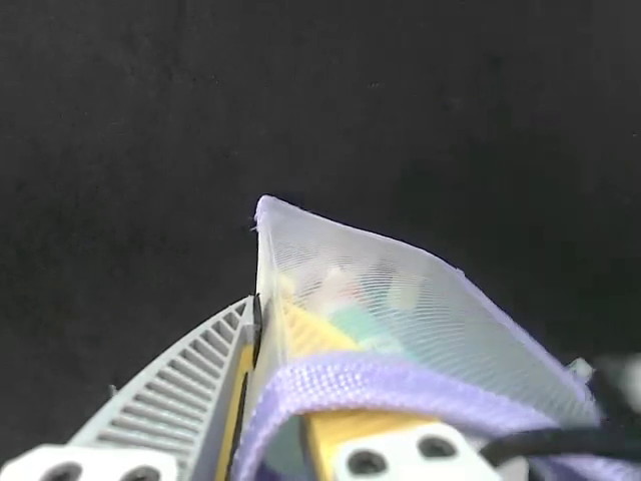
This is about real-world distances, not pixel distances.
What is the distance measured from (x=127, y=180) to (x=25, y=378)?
0.418 ft

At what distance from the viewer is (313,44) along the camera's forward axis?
0.949 feet

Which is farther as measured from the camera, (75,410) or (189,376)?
(75,410)

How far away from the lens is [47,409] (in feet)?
0.863

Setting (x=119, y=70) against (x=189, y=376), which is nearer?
(x=189, y=376)

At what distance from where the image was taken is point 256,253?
0.887 feet

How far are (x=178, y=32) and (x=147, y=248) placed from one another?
0.437 feet

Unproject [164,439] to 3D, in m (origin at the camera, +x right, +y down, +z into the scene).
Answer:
(-0.026, 0.036, 0.081)

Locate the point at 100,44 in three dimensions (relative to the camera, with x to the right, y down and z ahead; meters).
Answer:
(-0.125, -0.115, 0.276)

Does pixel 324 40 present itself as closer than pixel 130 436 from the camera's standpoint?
No

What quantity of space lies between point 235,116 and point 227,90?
1.7 centimetres

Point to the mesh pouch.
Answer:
(421, 302)

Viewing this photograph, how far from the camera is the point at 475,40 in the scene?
0.300m

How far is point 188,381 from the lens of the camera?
0.315 ft

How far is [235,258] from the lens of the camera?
0.278m

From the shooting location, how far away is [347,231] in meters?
0.278

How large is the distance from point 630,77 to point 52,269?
0.392 m

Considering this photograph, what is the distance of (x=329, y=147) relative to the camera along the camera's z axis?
0.287 m
